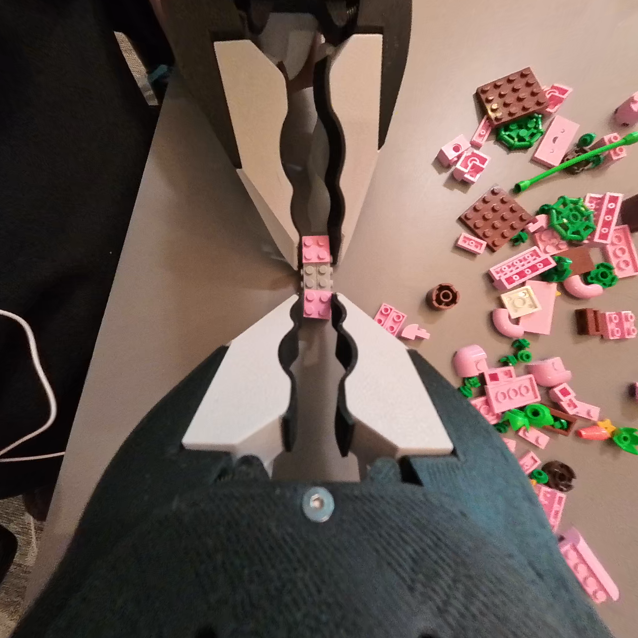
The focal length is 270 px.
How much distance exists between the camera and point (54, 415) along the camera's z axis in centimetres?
16.8

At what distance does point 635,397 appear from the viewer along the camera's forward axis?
0.16m

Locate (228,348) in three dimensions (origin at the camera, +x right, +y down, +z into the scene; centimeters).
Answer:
(-3.2, 1.0, 9.4)

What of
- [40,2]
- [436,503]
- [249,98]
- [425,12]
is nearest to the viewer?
[436,503]

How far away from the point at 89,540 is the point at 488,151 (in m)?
0.25

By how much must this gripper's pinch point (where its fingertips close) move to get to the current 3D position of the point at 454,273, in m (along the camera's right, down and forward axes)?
(0.087, -0.015, 0.019)

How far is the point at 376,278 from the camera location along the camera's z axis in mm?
173

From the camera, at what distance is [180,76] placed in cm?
19.0

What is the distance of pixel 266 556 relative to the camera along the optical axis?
43 millimetres

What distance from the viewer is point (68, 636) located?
0.04 m

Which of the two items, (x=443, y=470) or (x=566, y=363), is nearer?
(x=443, y=470)

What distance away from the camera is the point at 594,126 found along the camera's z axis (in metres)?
0.18

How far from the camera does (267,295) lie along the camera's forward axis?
17.4 centimetres

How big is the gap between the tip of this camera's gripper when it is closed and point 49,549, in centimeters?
22.8

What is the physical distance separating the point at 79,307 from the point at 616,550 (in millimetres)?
353

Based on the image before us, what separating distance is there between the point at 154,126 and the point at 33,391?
7.80 inches

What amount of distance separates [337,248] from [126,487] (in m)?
0.14

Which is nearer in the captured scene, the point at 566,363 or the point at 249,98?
the point at 249,98

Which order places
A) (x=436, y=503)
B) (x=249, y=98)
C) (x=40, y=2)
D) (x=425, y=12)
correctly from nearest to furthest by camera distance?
(x=436, y=503)
(x=249, y=98)
(x=40, y=2)
(x=425, y=12)

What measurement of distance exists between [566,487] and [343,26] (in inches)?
10.00

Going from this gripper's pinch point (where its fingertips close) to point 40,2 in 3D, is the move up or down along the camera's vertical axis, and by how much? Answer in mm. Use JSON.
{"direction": "up", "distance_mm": 162}

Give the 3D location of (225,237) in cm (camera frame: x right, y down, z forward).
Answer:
(-6.2, -5.4, 17.9)

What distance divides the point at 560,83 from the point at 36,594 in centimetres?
46.5

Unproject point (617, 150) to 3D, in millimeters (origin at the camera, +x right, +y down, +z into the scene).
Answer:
(180, -102, 162)

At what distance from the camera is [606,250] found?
16.5 centimetres

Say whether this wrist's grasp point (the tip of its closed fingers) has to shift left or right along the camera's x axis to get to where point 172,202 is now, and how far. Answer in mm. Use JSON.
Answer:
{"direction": "left", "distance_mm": 100}

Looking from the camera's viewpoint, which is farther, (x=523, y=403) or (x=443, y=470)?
(x=523, y=403)
